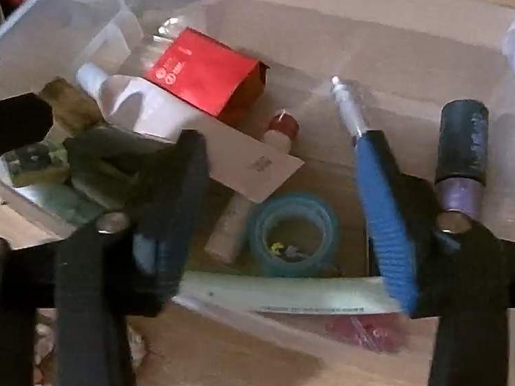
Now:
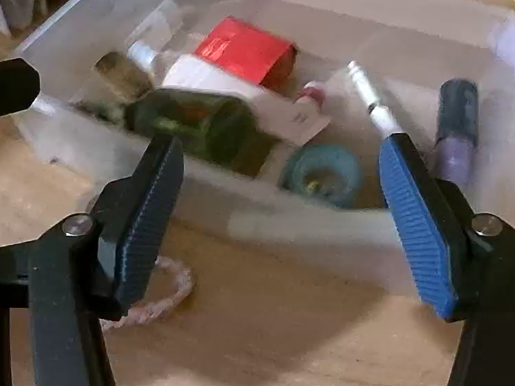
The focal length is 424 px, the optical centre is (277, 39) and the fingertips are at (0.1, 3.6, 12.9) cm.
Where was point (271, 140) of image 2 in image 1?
[230, 189]
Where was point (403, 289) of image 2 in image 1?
[382, 366]
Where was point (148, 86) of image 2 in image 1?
[97, 118]
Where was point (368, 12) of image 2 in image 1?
[354, 11]
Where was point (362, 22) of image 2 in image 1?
[348, 22]
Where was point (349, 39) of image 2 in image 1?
[331, 46]
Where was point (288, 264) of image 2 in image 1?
[249, 337]
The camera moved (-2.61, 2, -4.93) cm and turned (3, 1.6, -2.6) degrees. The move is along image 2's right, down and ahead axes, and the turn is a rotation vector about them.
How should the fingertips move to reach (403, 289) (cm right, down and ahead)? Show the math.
In image 1: (382, 366)
Lens distortion: too large to triangulate
Depth ≈ 16.9 cm
Right of the camera ≈ 6.0 cm
Down from the camera ≈ 11.9 cm
From the fingertips = (right, down, depth) - fingertips = (6.0, 11.9, 16.9) - (0.1, 3.6, 12.9) = (5.9, 8.3, 4.0) cm
If I closed now, would that point be between the fingertips? no
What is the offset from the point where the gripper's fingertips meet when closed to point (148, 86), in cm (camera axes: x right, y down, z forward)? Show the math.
In image 1: (97, 118)
Lens distortion: too large to triangulate
Depth ≈ 26.4 cm
Right of the camera ≈ -8.4 cm
Down from the camera ≈ 3.0 cm
From the fingertips = (right, down, depth) - fingertips = (-8.4, 3.0, 26.4) - (0.1, 3.6, 12.9) = (-8.5, -0.6, 13.5) cm
If I closed now, would that point be between the fingertips? no
